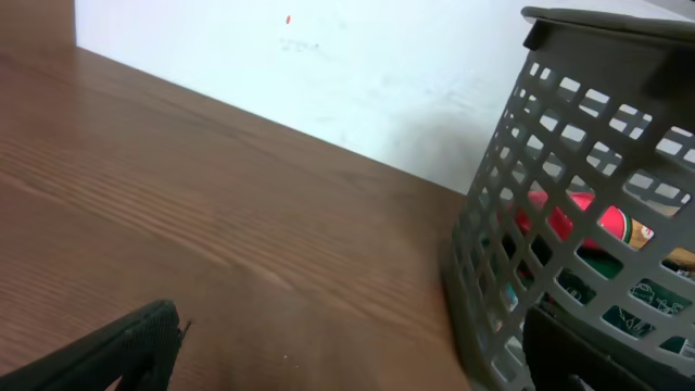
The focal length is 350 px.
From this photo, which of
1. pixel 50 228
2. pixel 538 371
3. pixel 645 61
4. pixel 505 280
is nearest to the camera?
pixel 538 371

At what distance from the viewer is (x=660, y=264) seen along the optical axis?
0.562ft

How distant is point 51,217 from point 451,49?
526 millimetres

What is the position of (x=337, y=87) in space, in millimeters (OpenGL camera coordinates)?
(-21, 179, -582)

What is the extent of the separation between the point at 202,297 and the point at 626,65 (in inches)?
12.73

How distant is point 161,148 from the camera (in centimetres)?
44.2

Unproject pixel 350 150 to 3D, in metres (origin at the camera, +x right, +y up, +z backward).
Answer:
(0.000, 0.081, -0.631)

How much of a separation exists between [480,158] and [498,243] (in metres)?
0.343

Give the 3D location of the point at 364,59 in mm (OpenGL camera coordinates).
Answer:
(22, 216, -555)

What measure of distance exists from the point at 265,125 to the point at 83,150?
272mm

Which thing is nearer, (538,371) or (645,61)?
(538,371)

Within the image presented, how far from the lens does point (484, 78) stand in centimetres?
54.1

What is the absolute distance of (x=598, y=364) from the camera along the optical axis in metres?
0.064

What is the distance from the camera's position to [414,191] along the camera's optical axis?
57.9 cm

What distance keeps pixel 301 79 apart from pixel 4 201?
0.409 metres

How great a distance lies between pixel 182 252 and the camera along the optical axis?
1.037 ft

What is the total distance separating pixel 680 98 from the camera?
0.157m

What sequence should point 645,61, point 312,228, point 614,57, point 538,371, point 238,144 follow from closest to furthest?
point 538,371
point 645,61
point 614,57
point 312,228
point 238,144

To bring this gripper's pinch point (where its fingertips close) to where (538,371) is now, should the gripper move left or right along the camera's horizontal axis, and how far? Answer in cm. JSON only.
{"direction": "right", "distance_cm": 4.7}

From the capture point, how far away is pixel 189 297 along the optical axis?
28.1cm

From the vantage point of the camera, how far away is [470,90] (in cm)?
55.2

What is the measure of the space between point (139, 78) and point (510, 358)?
66.1 cm

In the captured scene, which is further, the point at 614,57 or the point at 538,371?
the point at 614,57

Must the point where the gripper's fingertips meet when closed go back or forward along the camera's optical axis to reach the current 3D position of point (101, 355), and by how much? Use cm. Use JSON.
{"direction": "back", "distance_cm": 2.5}

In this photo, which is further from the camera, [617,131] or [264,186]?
[264,186]

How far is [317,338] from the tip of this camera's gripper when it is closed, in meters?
0.213

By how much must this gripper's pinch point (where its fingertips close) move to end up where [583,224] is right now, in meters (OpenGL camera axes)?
(0.136, 0.017, -0.106)
